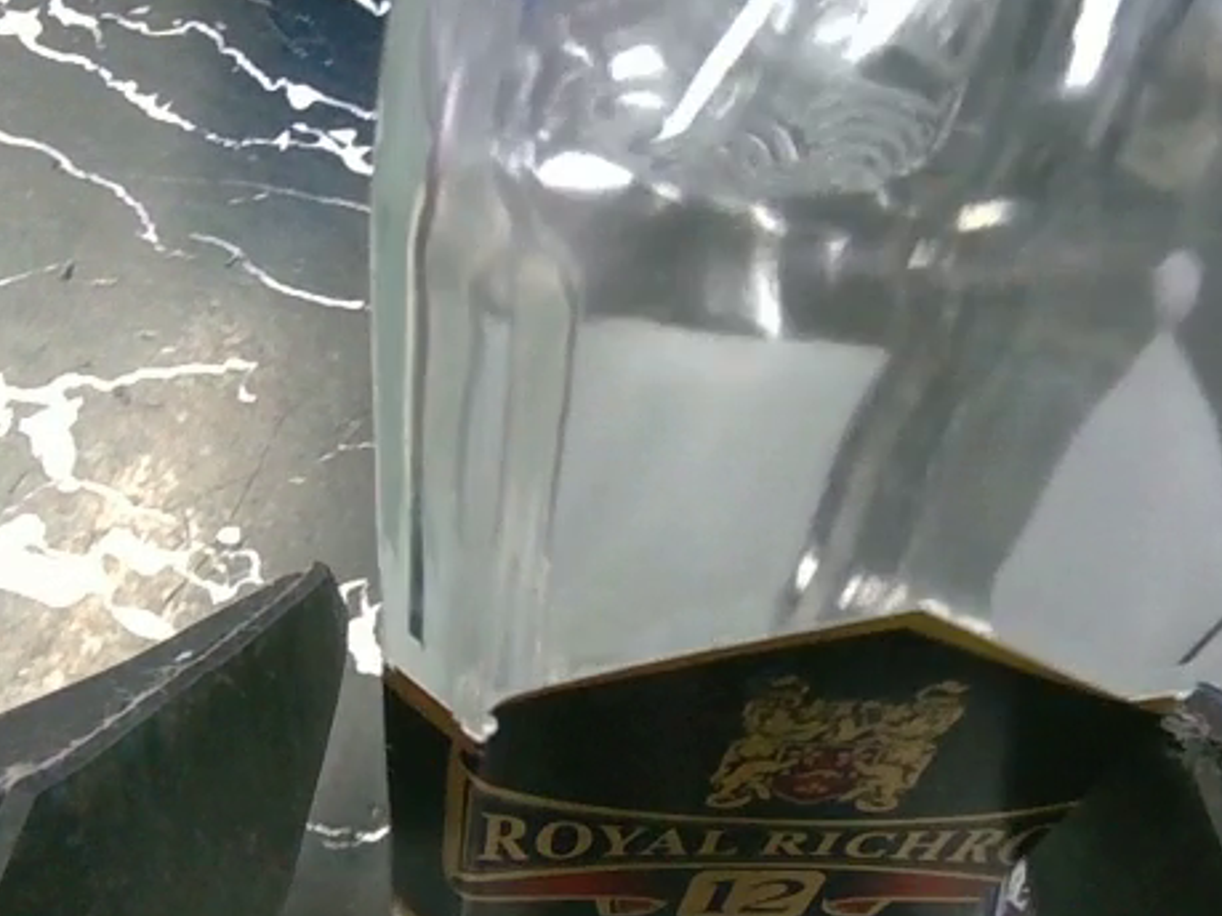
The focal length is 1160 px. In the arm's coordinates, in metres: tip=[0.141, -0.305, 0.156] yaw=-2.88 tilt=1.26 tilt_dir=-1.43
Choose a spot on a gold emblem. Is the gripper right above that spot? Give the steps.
Gold emblem: pixel (829, 752)
Going straight down, the gripper lands at: (440, 744)
Offset right in the image ≈ -0.007 m, after correcting for the viewing angle (in raw pixels, the point is right of the landing spot)
Offset up in the image ≈ -0.025 m
Image right, in the arm's axes = (cos(yaw), sin(yaw)) = (cos(-2.88), sin(-2.88)) = (-0.966, -0.259)
Image up, in the arm's axes = (-sin(yaw), cos(yaw)) = (0.259, -0.966)
Move = offset right × image right + offset up × image up = -0.007 × (-0.966, -0.259) + (-0.025) × (0.259, -0.966) = (0.000, 0.026) m
New position = tip + move = (0.141, -0.305) + (0.000, 0.026) = (0.141, -0.279) m
Distance to move = √(0.000² + 0.026²) = 0.026 m
Lined up (within 0.02 m)? 0.026 ≥ 0.02, so no
